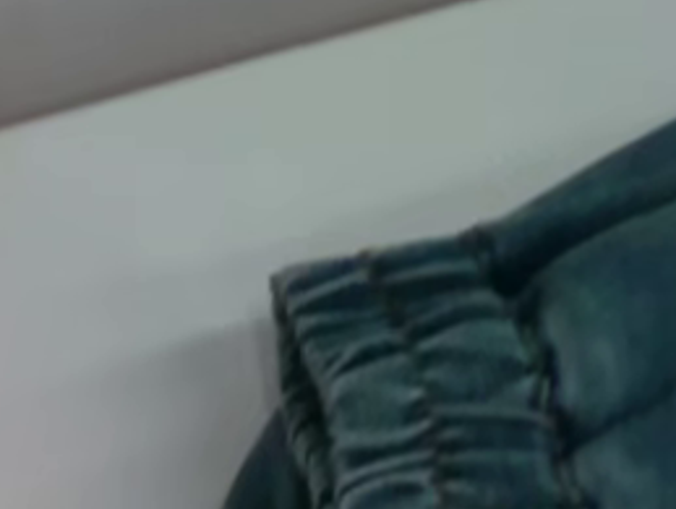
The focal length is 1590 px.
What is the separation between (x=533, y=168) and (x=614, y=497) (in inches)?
3.64

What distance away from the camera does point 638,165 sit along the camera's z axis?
351 millimetres

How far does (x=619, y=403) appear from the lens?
0.298 meters

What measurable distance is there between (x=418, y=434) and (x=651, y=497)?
45 millimetres

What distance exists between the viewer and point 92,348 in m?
0.318

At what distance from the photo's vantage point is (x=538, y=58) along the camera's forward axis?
37.7 cm

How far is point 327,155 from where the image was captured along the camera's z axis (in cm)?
35.3

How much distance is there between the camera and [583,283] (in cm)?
30.4

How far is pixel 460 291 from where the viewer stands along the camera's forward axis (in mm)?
303

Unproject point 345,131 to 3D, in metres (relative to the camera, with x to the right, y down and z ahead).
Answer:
(0.002, -0.028, 0.357)

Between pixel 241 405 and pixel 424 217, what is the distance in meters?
0.062

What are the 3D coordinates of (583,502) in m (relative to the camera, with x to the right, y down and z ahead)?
(0.042, 0.042, 0.281)

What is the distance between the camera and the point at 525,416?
0.286 meters

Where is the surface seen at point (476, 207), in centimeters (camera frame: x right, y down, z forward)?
(3.0, -1.0, 34.7)

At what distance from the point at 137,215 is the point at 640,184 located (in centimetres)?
10.8

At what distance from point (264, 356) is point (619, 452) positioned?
0.072 m

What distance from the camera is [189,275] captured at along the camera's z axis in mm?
330

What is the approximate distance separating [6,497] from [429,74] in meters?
0.141
